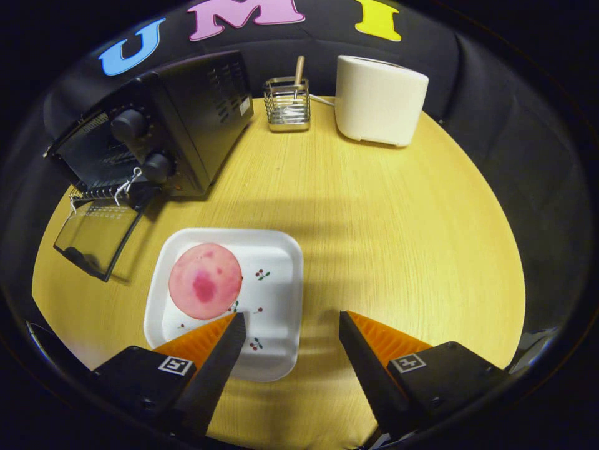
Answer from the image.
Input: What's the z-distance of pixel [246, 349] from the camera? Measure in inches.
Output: about 5.6 inches
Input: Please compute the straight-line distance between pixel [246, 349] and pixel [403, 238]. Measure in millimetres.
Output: about 199 millimetres
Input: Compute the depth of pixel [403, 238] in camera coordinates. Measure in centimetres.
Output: about 19.9 centimetres
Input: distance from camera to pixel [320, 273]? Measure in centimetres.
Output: about 18.3 centimetres
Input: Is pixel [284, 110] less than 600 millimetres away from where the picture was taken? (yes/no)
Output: yes
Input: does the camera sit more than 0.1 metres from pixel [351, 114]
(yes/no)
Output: yes
